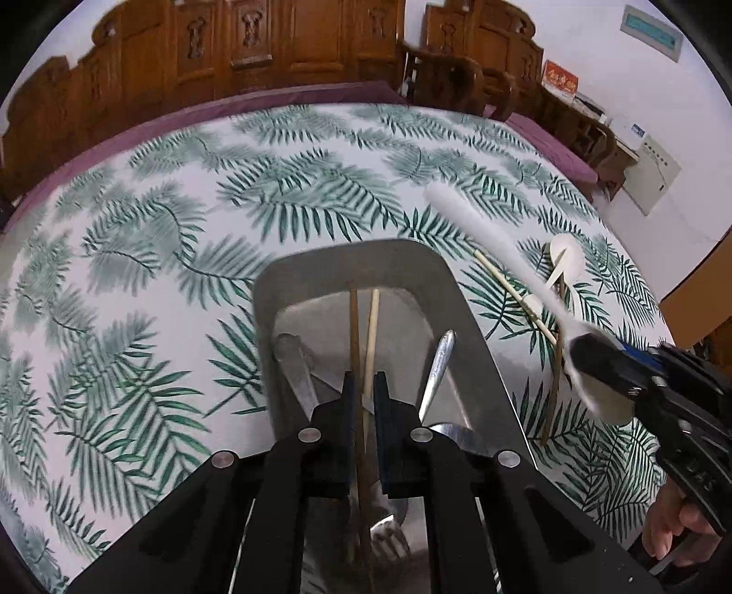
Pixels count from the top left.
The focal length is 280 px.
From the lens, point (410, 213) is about 0.280 metres away.
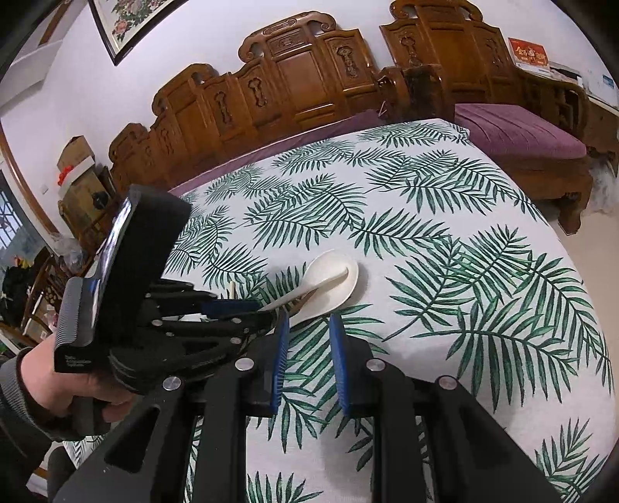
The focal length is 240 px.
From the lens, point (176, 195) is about 1.191 metres away.
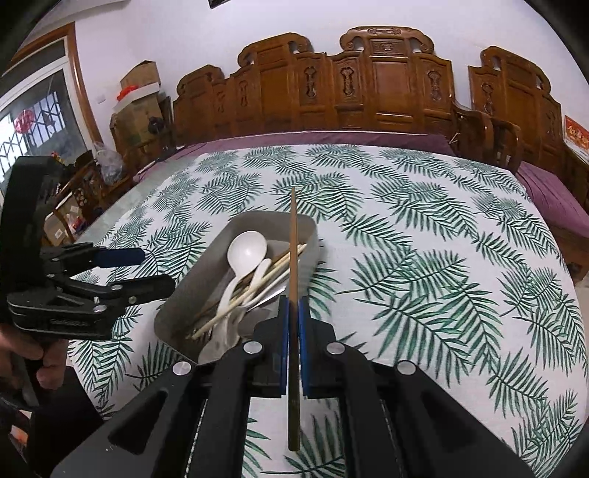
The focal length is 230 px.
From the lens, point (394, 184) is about 0.408 metres away.
